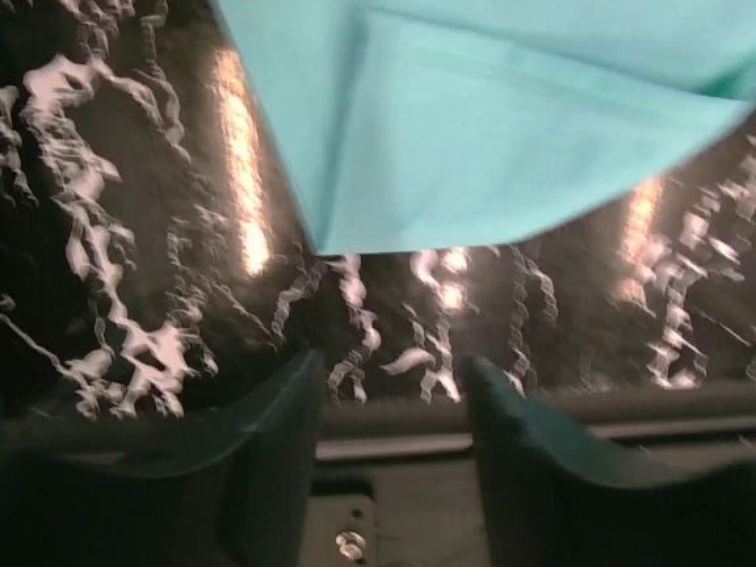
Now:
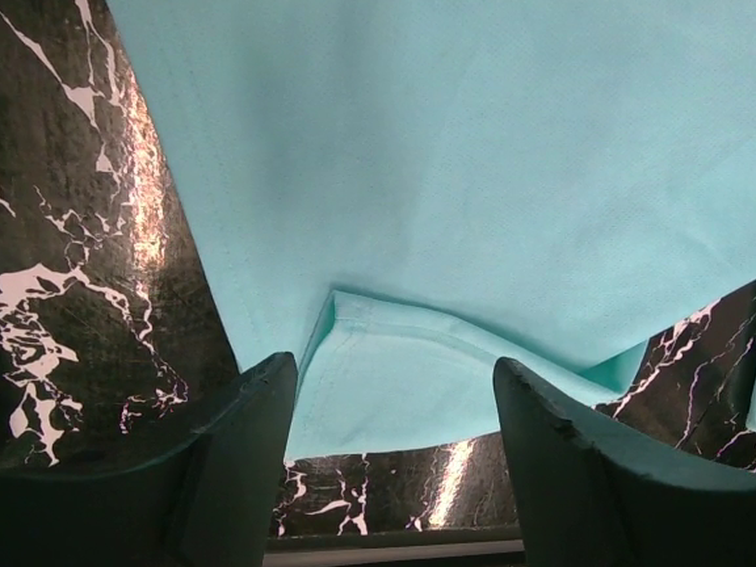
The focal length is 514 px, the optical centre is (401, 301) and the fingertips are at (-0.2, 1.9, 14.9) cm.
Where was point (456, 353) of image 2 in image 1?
[518, 95]
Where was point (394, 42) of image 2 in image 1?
out of view
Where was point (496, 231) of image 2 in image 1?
out of view
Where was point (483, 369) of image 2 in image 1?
[557, 114]
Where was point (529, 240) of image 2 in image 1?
out of view
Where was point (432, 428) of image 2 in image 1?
[508, 209]
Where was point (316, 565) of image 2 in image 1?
[409, 444]
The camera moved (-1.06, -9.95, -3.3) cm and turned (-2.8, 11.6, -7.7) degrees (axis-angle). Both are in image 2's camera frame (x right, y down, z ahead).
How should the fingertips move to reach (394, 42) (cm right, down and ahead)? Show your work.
Match in image 1: out of view, so can't triangulate
Estimated depth: about 17.0 cm
Right of the camera = (x - centre x) * depth / focal length = (394 - 401) * 17.0 / 514 = -0.2 cm
Down from the camera = (y - centre y) * depth / focal length = (42 - 301) * 17.0 / 514 = -8.6 cm
From the fingertips = (right, down, depth) - fingertips = (-0.2, -8.6, 17.0) - (-0.2, 1.9, 14.9) = (0.0, -10.5, 2.1) cm
If I closed now, would that point be between the fingertips? no
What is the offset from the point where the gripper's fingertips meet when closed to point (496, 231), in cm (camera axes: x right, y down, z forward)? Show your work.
Match in image 1: out of view, so can't triangulate
Estimated depth: about 21.3 cm
Right of the camera = (x - centre x) * depth / focal length = (496 - 401) * 21.3 / 514 = 3.9 cm
Down from the camera = (y - centre y) * depth / focal length = (231 - 301) * 21.3 / 514 = -2.9 cm
From the fingertips = (right, down, depth) - fingertips = (3.9, -2.9, 21.3) - (-0.2, 1.9, 14.9) = (4.1, -4.8, 6.4) cm
If I closed now, would that point be between the fingertips? no
